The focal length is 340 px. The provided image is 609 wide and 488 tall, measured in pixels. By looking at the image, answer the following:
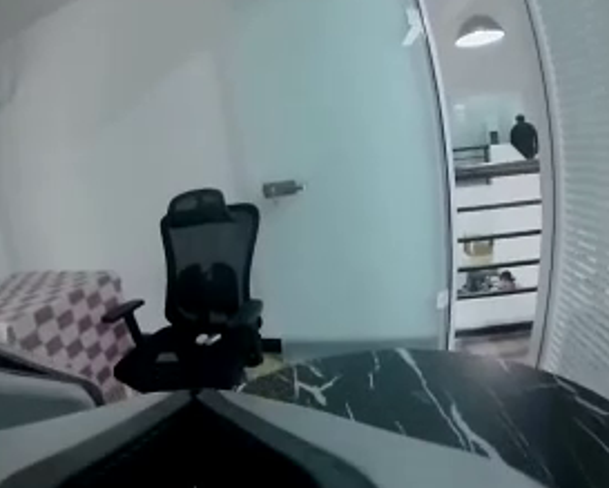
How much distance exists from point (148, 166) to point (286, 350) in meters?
1.405

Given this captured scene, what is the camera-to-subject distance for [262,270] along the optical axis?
189.0 cm

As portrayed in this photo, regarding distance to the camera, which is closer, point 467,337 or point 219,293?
point 219,293

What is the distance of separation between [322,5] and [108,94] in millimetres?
1371

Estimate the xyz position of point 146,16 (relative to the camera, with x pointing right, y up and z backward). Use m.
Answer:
(-0.864, 1.376, -1.589)

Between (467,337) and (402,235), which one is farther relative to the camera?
(467,337)

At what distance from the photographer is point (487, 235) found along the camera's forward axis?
203.3cm

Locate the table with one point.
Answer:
(540, 433)

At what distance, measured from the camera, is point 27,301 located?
1025 mm

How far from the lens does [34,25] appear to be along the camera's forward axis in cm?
162.8

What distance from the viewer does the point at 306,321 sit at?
194.6 cm

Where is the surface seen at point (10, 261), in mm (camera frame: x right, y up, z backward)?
(-2416, -186, -2089)

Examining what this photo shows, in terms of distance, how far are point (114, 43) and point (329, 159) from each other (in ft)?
4.912

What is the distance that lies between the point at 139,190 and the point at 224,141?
625 mm

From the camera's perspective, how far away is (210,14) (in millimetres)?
1574

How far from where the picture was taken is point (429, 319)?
6.220ft

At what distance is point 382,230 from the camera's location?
5.898ft
